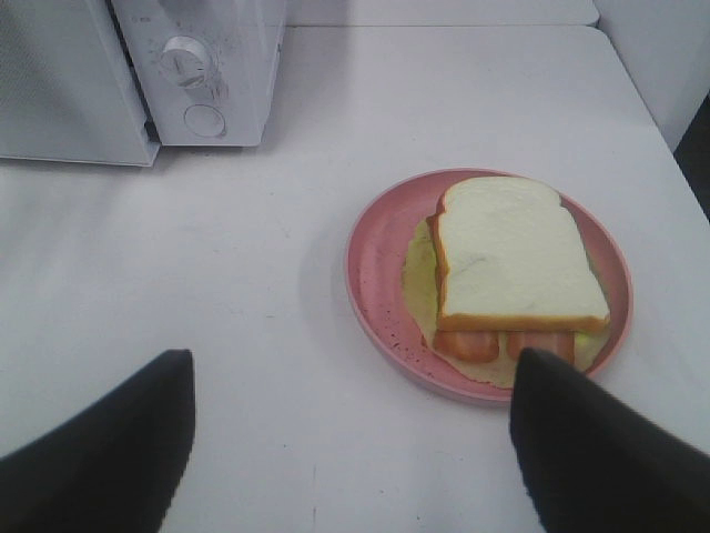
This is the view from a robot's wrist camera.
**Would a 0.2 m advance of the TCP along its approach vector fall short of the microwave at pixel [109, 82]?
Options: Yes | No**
Yes

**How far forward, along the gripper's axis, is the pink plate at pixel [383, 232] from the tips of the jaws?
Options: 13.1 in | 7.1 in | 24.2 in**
13.1 in

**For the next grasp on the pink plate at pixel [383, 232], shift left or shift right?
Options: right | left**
right

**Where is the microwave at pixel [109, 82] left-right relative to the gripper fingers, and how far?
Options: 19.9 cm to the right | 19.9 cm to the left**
19.9 cm to the left

